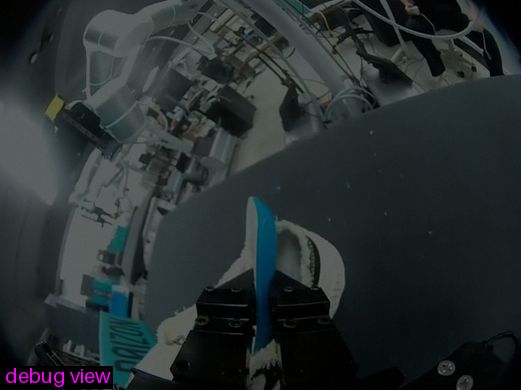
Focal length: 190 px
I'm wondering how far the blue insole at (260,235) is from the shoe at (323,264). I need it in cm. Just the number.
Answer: 5.2
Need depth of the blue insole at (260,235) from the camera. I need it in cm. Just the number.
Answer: 9.9
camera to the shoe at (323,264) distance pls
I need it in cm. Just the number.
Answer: 11.6
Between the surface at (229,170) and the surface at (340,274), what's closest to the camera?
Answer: surface at (340,274)
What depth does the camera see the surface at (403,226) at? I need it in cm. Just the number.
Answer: 11.0
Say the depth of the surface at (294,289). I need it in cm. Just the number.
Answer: 8.3
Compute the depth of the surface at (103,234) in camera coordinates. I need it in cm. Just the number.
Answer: 318.9
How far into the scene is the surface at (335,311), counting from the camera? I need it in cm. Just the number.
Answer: 11.8
